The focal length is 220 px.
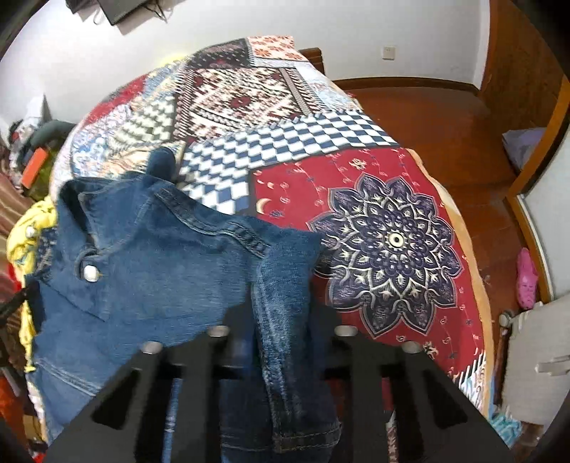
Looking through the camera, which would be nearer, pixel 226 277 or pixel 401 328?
pixel 401 328

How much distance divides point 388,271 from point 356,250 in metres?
0.025

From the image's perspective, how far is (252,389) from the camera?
82 mm

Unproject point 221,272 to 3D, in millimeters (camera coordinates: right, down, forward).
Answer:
(-36, 23, 137)

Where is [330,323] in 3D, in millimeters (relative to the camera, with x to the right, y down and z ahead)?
(23, 38, 88)

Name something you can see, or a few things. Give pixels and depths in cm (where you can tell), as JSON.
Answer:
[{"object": "patchwork patterned spread", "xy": [320, 171], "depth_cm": 17.6}, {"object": "metal button", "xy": [89, 273]}, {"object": "denim jacket", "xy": [149, 256], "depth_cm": 15.3}, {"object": "wooden floor", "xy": [445, 118], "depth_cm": 86.9}]

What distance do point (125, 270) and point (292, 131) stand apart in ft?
0.744

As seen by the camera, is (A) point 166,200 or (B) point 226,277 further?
(A) point 166,200

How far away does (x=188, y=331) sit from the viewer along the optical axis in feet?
0.397

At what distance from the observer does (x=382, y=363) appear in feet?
0.200

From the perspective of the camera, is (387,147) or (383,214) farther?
(387,147)

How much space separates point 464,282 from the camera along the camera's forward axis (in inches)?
4.44

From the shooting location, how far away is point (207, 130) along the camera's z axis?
28.0cm

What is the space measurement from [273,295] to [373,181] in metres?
0.122

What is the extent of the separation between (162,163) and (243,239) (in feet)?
0.394

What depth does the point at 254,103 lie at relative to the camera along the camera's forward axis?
29.9 cm

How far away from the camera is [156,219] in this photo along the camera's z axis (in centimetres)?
15.5

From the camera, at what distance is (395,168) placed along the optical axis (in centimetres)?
16.6
